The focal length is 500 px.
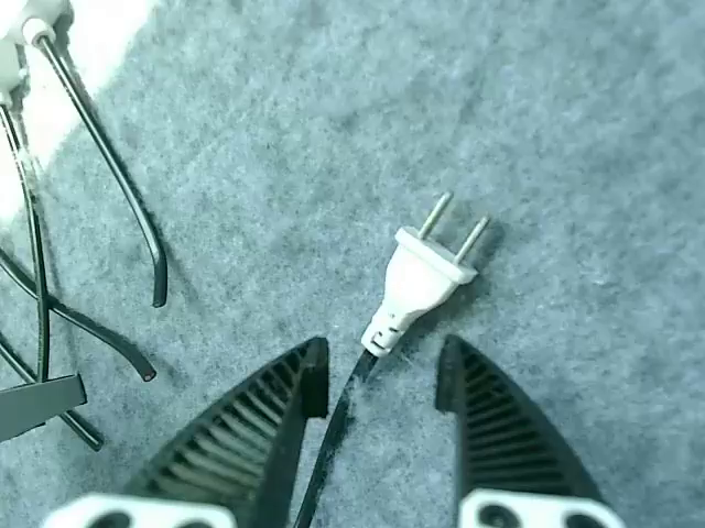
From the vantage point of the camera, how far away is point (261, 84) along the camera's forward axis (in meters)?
0.17

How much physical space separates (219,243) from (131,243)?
48 mm

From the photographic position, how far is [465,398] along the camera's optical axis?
103 mm

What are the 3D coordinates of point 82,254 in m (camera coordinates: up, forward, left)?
(0.005, 0.220, 0.124)

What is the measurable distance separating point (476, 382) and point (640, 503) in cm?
6.5

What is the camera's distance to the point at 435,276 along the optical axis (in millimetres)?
136

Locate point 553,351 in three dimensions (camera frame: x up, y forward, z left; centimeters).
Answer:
(-2.4, 13.6, -5.2)

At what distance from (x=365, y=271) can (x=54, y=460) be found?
204 mm

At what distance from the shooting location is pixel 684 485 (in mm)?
126

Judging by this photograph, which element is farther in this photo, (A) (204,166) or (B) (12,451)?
(B) (12,451)

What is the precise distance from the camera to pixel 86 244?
218 mm

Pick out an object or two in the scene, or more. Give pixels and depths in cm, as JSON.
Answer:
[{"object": "white two-prong plug", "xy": [424, 274], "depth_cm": 13.8}]

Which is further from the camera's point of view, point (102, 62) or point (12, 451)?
point (12, 451)

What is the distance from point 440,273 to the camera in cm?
13.6

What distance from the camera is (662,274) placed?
0.12 metres

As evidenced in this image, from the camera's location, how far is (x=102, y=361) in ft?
0.73

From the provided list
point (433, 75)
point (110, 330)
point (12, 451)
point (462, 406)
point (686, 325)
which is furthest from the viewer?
point (12, 451)

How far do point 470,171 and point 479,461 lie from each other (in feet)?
0.27
